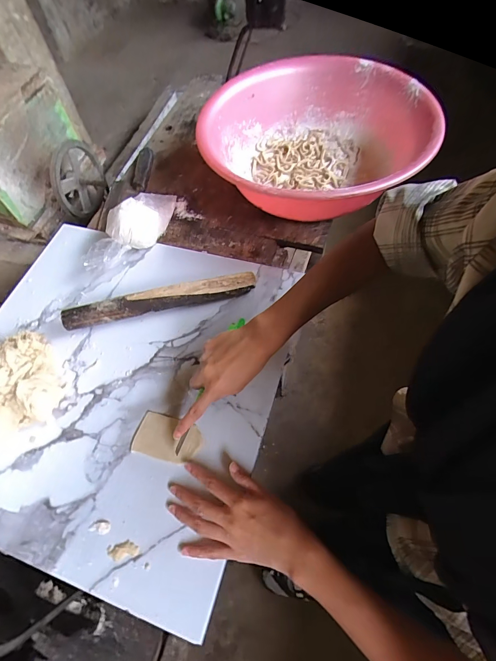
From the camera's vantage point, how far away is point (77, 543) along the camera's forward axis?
1.298 ft

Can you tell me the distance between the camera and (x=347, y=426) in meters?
1.306

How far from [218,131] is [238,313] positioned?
381 mm

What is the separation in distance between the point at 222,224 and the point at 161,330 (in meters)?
0.252

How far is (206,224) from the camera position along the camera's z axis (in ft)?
2.087

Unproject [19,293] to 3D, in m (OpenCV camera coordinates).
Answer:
(-0.405, -0.066, 0.582)

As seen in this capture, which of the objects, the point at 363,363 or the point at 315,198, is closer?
the point at 315,198

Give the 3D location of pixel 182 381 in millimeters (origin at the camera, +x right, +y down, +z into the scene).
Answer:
(-96, 75, 481)

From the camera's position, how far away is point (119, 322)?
526 millimetres

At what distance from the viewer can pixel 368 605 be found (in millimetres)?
306

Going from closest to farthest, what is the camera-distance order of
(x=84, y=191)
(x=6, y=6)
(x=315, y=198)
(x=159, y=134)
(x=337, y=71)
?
1. (x=315, y=198)
2. (x=337, y=71)
3. (x=159, y=134)
4. (x=84, y=191)
5. (x=6, y=6)

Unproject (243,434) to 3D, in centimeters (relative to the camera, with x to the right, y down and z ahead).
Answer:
(-0.6, 13.9, 43.9)

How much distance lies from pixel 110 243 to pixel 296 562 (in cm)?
51.8

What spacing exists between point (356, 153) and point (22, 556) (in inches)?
34.17

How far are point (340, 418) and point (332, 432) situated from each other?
2.63 inches

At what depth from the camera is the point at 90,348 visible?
51.8 cm

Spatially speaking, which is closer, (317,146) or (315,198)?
(315,198)

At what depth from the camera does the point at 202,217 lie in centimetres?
64.4

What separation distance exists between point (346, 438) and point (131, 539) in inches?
41.35

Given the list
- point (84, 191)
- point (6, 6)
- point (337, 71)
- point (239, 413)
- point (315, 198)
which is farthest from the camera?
point (6, 6)

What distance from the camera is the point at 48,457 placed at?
445 millimetres

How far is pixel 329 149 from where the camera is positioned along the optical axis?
27.49 inches

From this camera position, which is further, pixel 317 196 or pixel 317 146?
pixel 317 146
